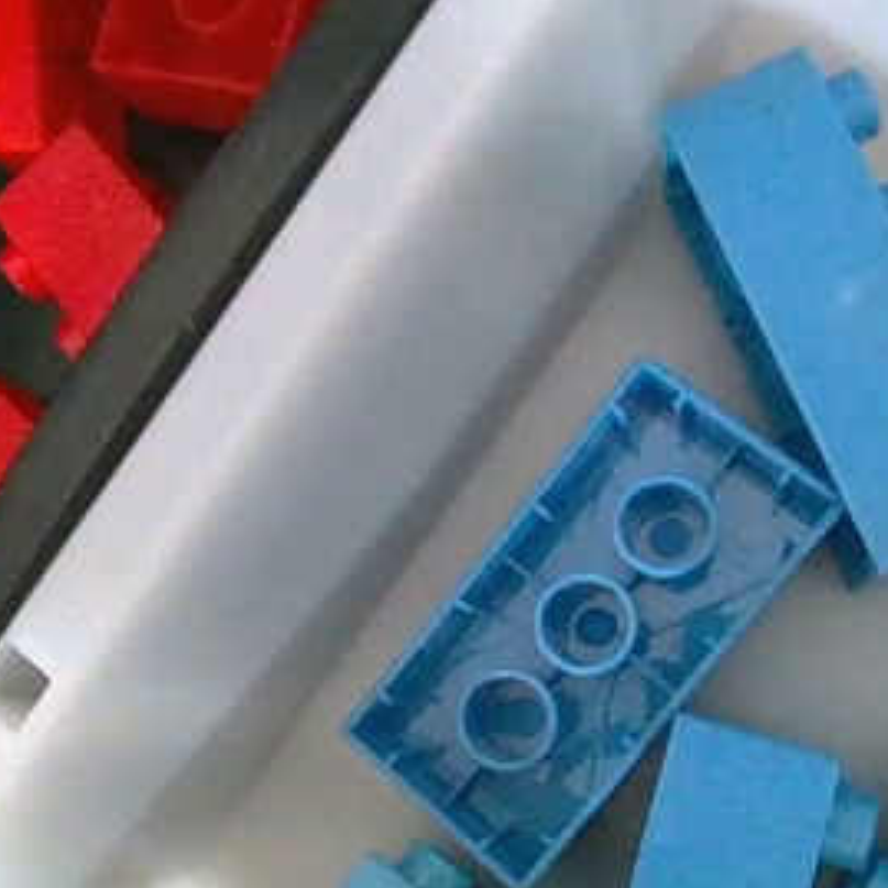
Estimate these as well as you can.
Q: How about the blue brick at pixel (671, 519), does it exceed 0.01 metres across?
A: yes
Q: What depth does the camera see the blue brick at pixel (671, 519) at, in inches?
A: About 6.4 inches from the camera.
